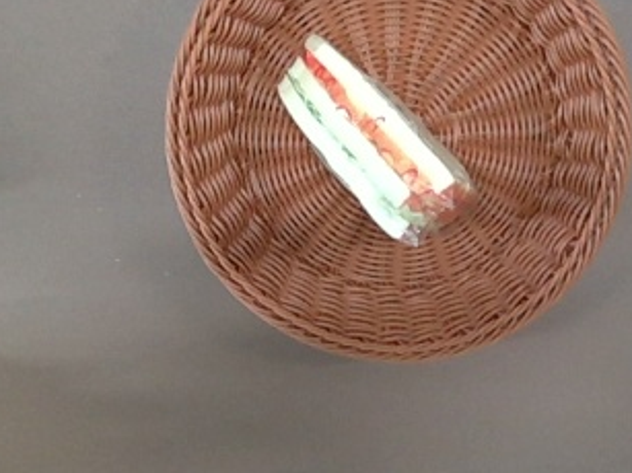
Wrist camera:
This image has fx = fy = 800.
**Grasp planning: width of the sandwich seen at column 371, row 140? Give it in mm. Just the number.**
55

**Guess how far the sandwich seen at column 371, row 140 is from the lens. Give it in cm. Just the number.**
46.2

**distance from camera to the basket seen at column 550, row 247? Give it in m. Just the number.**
0.541

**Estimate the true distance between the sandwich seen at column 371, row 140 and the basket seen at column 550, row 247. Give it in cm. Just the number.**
15.5

